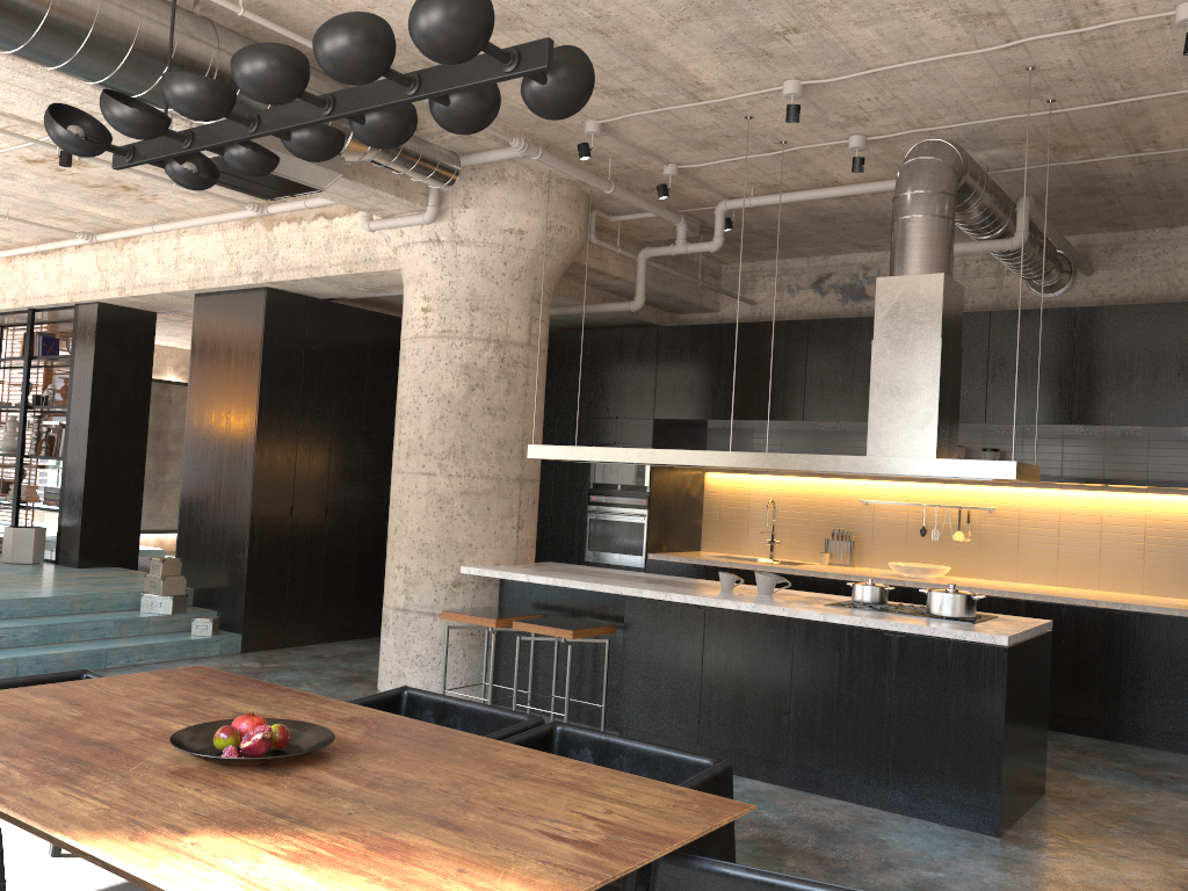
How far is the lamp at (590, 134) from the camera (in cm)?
636.5
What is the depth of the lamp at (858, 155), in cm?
633.4
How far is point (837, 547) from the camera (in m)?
9.148
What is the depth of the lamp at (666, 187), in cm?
712.7
